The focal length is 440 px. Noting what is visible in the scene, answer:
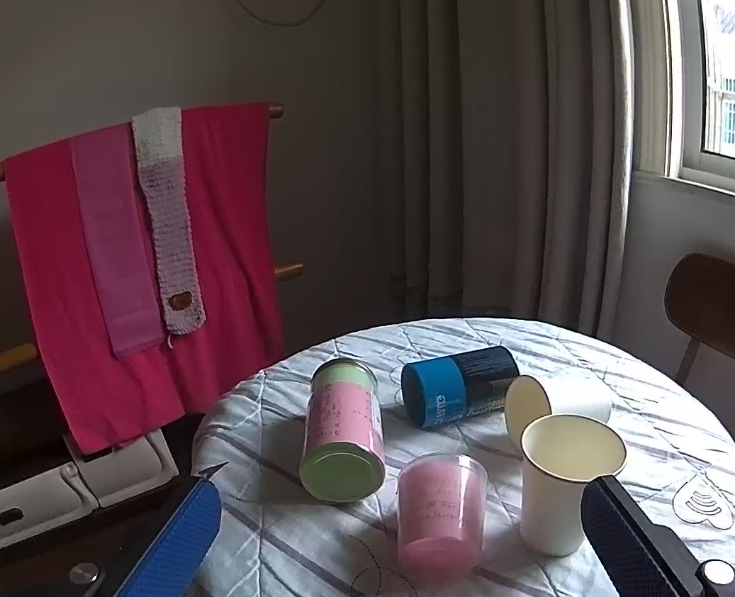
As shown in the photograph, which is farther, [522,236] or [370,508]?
[522,236]

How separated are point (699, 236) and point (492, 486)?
81.6cm

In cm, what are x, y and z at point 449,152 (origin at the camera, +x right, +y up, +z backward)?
(23.4, 43.6, -122.5)

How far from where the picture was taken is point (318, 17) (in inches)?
52.77

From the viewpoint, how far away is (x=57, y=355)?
0.885 metres

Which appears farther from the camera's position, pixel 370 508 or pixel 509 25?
pixel 509 25

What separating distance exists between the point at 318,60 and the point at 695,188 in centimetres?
124.4

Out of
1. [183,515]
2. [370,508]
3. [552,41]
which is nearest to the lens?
[183,515]

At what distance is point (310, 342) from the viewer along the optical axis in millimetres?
1611

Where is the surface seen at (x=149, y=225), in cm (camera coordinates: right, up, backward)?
(-54.1, 19.4, -98.7)

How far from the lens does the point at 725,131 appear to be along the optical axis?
756 mm

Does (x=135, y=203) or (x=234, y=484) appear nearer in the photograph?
(x=234, y=484)

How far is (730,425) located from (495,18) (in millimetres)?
1165

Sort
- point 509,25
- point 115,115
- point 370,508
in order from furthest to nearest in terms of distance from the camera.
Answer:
1. point 115,115
2. point 509,25
3. point 370,508

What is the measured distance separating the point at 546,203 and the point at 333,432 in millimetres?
890

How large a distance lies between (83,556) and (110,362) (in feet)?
2.104

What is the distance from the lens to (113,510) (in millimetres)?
1088

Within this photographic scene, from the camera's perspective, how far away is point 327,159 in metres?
1.494

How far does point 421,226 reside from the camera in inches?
54.92

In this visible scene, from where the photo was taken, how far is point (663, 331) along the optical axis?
2.835 ft

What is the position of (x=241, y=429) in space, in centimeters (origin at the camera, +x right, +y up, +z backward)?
(-13.2, -13.1, -42.4)

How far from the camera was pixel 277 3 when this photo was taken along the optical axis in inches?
49.06

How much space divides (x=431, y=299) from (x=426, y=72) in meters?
0.733
